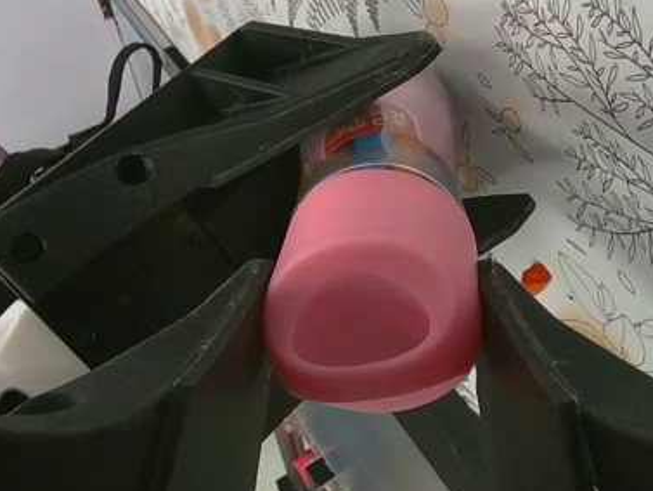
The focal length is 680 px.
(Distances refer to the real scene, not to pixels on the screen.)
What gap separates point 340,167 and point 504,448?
70 mm

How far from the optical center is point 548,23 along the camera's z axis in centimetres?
16.5

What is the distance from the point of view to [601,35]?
15.2 cm

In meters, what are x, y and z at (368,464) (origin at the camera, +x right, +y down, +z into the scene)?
(0.038, 0.193, 0.622)

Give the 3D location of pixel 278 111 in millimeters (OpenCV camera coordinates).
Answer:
(-12, -33, 168)

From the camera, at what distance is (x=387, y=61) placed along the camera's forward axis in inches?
6.18

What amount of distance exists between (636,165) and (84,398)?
5.41 inches

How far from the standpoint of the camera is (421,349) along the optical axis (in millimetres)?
125

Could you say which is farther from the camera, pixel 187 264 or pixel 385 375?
pixel 187 264

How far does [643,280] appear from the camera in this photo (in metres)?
0.179

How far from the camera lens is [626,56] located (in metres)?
0.148

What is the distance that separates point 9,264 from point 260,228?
7.3cm

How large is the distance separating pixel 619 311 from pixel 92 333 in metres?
0.151

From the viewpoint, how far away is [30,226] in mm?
177

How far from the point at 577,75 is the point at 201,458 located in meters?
0.131

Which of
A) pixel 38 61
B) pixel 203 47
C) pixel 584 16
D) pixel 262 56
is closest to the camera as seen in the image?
pixel 584 16

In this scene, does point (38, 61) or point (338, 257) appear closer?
point (338, 257)

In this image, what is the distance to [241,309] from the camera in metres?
0.113

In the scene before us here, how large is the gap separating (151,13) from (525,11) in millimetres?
469

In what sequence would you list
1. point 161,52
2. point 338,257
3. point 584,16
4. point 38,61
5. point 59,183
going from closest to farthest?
point 338,257
point 584,16
point 59,183
point 161,52
point 38,61

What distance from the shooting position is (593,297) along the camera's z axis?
0.204 metres

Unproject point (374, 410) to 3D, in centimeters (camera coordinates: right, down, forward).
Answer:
(1.0, 3.3, 13.9)

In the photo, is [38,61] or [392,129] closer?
[392,129]
